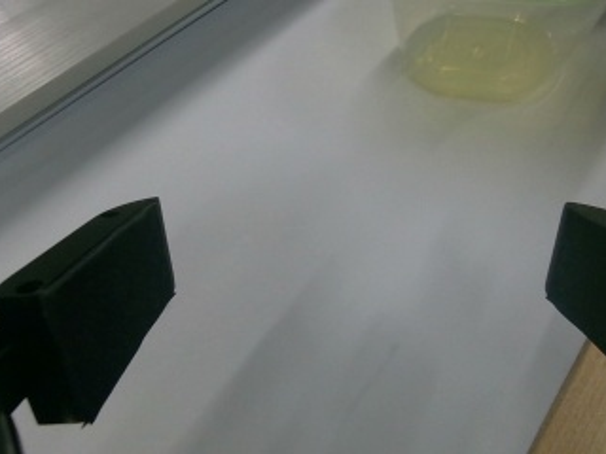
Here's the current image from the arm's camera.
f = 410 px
### camera to the point at (364,55) longer than camera to the point at (398,254)? (yes/no)
Yes.

### I'd like the distance from the camera to the point at (16,265). I need it in inches.
6.4 in.

### What's the distance to the point at (512,335) from the camera position (inches)?
4.9 in.

### Which is at less depth: the point at (311,203) or the point at (517,65)?
The point at (311,203).

### What's the camera's distance to the point at (423,122) (inches)?
7.0 in.

### How much distance lies between the point at (16,265) and the point at (517,65), point to point (inches)?
9.2 in.

### Judging from the image, how far is the point at (398,254) from the point at (512,335) (inches)?
1.8 in.

